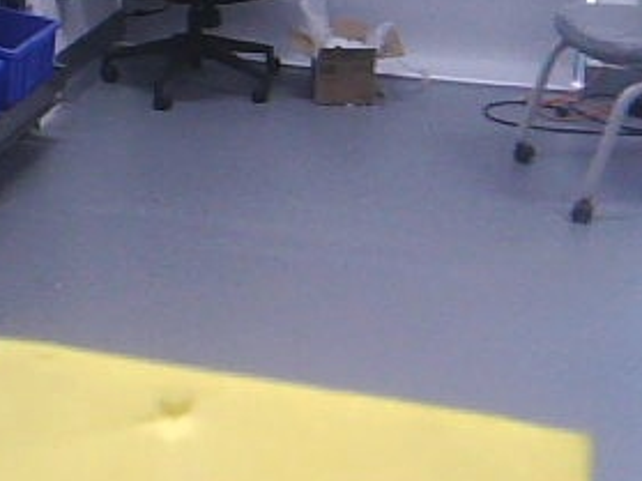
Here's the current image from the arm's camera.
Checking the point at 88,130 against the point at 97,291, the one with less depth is the point at 97,291.
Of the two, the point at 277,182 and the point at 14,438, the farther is the point at 277,182.
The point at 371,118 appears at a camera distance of 3.59 meters.
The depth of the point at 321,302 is 2.47 meters.
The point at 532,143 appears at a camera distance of 3.41 meters.
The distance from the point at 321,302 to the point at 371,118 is 1.24 meters.
